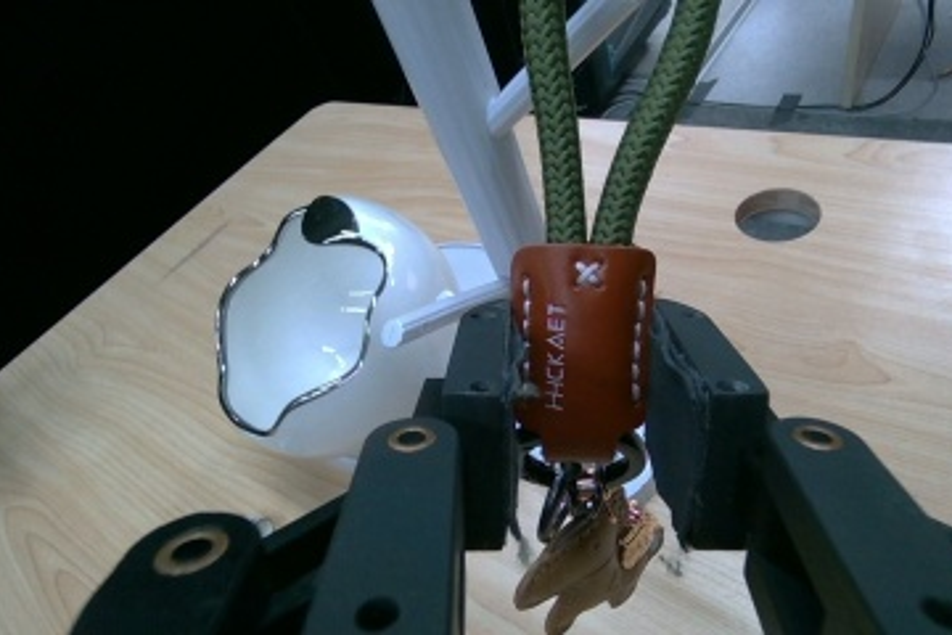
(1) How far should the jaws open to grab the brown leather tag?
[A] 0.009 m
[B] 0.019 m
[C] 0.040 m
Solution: [B]
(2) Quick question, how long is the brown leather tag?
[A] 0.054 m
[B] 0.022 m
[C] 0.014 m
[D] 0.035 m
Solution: [D]
